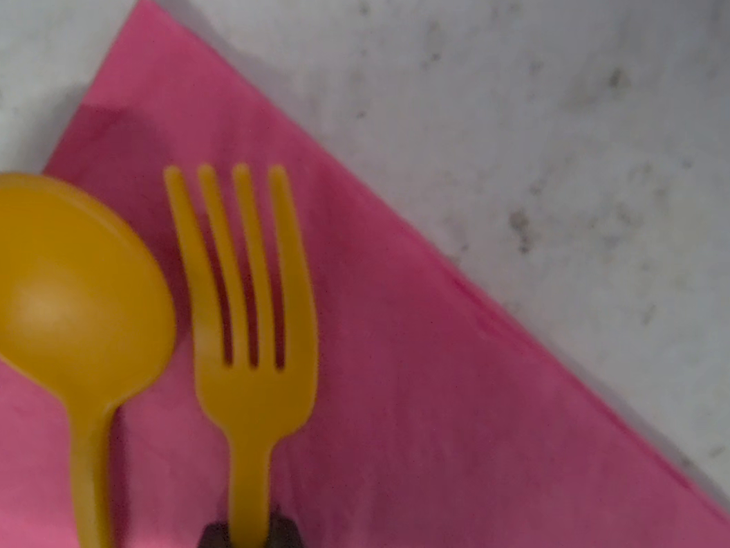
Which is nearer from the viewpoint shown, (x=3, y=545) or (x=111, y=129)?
(x=111, y=129)

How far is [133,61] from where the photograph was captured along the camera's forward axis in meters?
0.069

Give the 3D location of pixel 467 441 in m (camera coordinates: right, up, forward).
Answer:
(0.017, -0.028, 0.090)

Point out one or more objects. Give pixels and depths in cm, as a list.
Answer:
- orange fork (254, 380): 7.8 cm
- magenta paper napkin (487, 451): 9.1 cm
- orange spoon (57, 286): 6.7 cm

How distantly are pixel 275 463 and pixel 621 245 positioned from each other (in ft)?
0.223

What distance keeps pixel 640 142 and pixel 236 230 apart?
0.062 meters

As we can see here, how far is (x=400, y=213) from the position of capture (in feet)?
0.268

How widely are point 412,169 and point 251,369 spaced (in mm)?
41

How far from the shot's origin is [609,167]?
0.083 meters

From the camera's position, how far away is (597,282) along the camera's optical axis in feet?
0.286

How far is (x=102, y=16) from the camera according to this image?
0.229 feet

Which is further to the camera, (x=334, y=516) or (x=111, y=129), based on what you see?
(x=334, y=516)

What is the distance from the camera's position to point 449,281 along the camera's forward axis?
8.2cm

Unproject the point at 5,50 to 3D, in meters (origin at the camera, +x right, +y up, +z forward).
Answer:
(-0.062, 0.037, 0.069)

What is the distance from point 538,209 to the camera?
0.084 m

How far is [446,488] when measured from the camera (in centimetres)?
9.2
